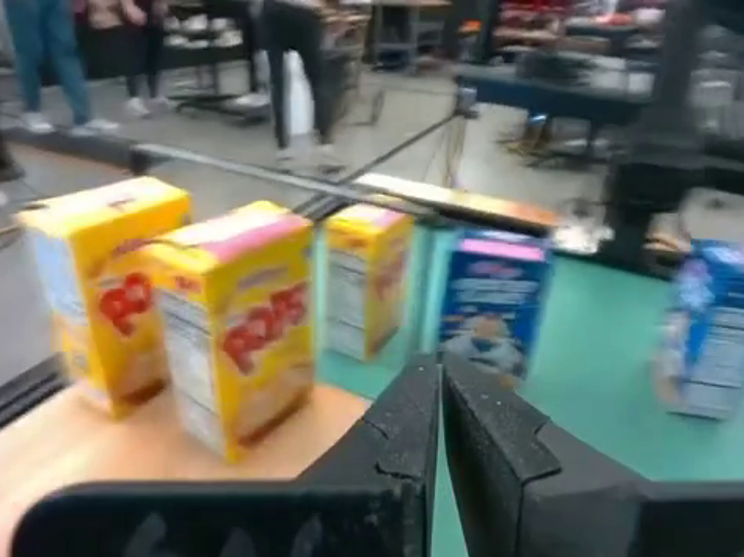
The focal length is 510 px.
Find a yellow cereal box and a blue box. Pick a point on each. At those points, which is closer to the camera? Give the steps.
Yellow cereal box: pixel (91, 226), depth ≈ 24.1 cm
Blue box: pixel (732, 292), depth ≈ 34.1 cm
Depths: 24.1 < 34.1
Closer: yellow cereal box
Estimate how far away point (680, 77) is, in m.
0.505
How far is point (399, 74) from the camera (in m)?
5.766
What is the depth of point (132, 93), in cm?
448.8
